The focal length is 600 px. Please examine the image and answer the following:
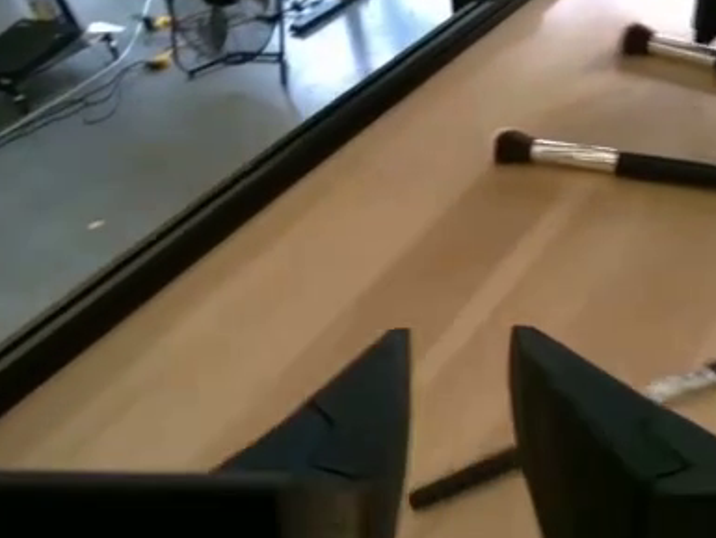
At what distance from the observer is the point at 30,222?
206.5 centimetres

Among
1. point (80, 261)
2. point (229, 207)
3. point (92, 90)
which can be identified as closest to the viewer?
point (229, 207)

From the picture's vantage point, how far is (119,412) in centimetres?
27.3

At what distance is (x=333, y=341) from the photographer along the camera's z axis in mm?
275

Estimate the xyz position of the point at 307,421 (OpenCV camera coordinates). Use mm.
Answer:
(-6, 18, 71)

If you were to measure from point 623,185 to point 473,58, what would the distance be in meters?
0.19

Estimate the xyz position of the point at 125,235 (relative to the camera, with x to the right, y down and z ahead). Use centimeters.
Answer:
(-71.1, -10.4, 190.1)

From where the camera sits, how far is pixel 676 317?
24.3 cm

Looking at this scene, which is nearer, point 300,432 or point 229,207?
point 300,432

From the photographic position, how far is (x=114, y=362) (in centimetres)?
29.6

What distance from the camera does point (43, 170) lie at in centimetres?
231.8

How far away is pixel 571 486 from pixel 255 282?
25.3 cm

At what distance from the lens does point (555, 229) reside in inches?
11.64

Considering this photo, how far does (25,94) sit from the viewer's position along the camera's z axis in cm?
288.5

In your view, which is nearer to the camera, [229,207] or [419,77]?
[229,207]

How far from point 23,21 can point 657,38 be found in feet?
11.16

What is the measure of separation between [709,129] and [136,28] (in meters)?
3.35

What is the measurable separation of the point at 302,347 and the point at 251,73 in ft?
8.22

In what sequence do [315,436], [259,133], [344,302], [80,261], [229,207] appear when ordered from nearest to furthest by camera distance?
[315,436] < [344,302] < [229,207] < [80,261] < [259,133]

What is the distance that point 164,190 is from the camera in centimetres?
203.6

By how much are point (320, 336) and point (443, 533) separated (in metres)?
0.11

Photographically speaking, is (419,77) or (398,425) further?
(419,77)

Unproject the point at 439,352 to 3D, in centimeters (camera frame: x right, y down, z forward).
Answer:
(3.5, 3.6, 25.7)
